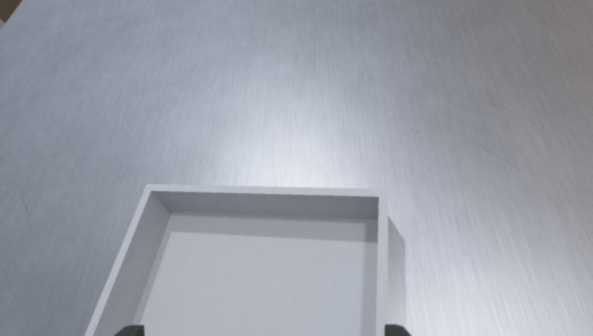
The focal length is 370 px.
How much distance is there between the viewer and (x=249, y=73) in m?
0.300

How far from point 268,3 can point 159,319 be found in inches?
11.25

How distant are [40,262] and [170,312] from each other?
10.6 cm

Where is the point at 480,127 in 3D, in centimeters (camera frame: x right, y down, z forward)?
(11.4, -2.5, 22.8)

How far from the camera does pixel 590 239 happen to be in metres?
0.180

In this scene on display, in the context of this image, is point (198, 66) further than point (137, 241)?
Yes

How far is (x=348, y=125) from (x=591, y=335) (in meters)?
0.164

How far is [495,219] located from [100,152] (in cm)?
27.3

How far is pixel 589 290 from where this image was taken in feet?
0.552

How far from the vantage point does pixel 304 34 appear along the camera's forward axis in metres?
0.314

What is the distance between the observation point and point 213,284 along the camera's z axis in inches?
7.97

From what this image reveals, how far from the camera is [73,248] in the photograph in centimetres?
23.8

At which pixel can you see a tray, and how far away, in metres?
[250,263], 0.205 metres

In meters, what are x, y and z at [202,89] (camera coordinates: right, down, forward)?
(-0.076, -0.063, 0.300)

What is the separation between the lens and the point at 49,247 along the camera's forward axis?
0.243 m

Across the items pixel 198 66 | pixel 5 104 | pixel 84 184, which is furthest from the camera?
pixel 5 104

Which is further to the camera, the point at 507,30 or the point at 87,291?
the point at 507,30

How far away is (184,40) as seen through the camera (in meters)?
0.345
